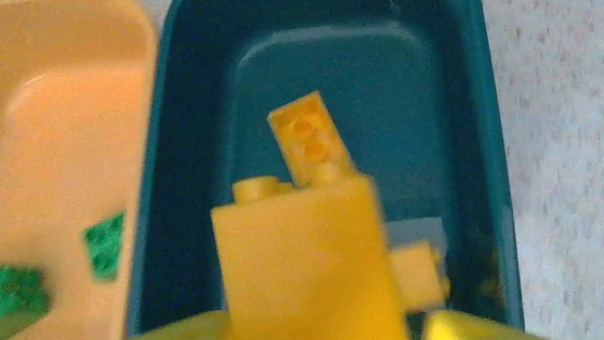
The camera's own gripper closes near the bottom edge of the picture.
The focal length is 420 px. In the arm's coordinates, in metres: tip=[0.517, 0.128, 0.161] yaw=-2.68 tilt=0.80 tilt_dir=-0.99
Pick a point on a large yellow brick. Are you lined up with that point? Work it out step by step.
Large yellow brick: pixel (308, 290)
Where the gripper would land if it went straight down: (332, 331)
Error right in the picture ≈ -0.003 m
Error up in the picture ≈ 0.008 m
Picture right, in the arm's axes = (cos(yaw), sin(yaw)) = (cos(-2.68), sin(-2.68)) = (-0.895, -0.445)
Picture up, in the arm's axes = (-sin(yaw), cos(yaw)) = (0.445, -0.895)
Move = error right × picture right + error up × picture up = -0.003 × (-0.895, -0.445) + 0.008 × (0.445, -0.895) = (0.006, -0.006) m
Target = tip + move = (0.517, 0.128) + (0.006, -0.006) = (0.523, 0.122) m
Distance to move = √(0.006² + (-0.006)²) = 0.008 m
Lined up (within 0.02 m)? 0.008 < 0.02, so yes
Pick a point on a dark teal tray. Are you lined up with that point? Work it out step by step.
Dark teal tray: pixel (485, 129)
Where the gripper would land if it went straight down: (332, 331)
Error right in the picture ≈ 0.061 m
Error up in the picture ≈ 0.085 m
Picture right, in the arm's axes = (cos(yaw), sin(yaw)) = (cos(-2.68), sin(-2.68)) = (-0.895, -0.445)
Picture up, in the arm's axes = (-sin(yaw), cos(yaw)) = (0.445, -0.895)
Move = error right × picture right + error up × picture up = 0.061 × (-0.895, -0.445) + 0.085 × (0.445, -0.895) = (-0.017, -0.103) m
Target = tip + move = (0.517, 0.128) + (-0.017, -0.103) = (0.500, 0.025) m
Distance to move = √((-0.017)² + (-0.103)²) = 0.104 m
Lined up (within 0.02 m)? 0.104 ≥ 0.02, so no
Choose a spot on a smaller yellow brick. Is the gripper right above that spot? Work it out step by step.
Smaller yellow brick: pixel (308, 141)
Where the gripper would land if it went straight down: (332, 331)
Error right in the picture ≈ -0.025 m
Error up in the picture ≈ 0.097 m
Picture right, in the arm's axes = (cos(yaw), sin(yaw)) = (cos(-2.68), sin(-2.68)) = (-0.895, -0.445)
Picture up, in the arm's axes = (-sin(yaw), cos(yaw)) = (0.445, -0.895)
Move = error right × picture right + error up × picture up = -0.025 × (-0.895, -0.445) + 0.097 × (0.445, -0.895) = (0.066, -0.076) m
Target = tip + move = (0.517, 0.128) + (0.066, -0.076) = (0.583, 0.052) m
Distance to move = √(0.066² + (-0.076)²) = 0.101 m
Lined up (within 0.02 m)? 0.101 ≥ 0.02, so no
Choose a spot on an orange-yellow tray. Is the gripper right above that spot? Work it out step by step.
Orange-yellow tray: pixel (46, 54)
Where the gripper would land if it went straight down: (332, 331)
Error right in the picture ≈ -0.207 m
Error up in the picture ≈ 0.174 m
Picture right, in the arm's axes = (cos(yaw), sin(yaw)) = (cos(-2.68), sin(-2.68)) = (-0.895, -0.445)
Picture up, in the arm's axes = (-sin(yaw), cos(yaw)) = (0.445, -0.895)
Move = error right × picture right + error up × picture up = -0.207 × (-0.895, -0.445) + 0.174 × (0.445, -0.895) = (0.263, -0.064) m
Target = tip + move = (0.517, 0.128) + (0.263, -0.064) = (0.780, 0.064) m
Distance to move = √(0.263² + (-0.064)²) = 0.271 m
Lined up (within 0.02 m)? 0.271 ≥ 0.02, so no
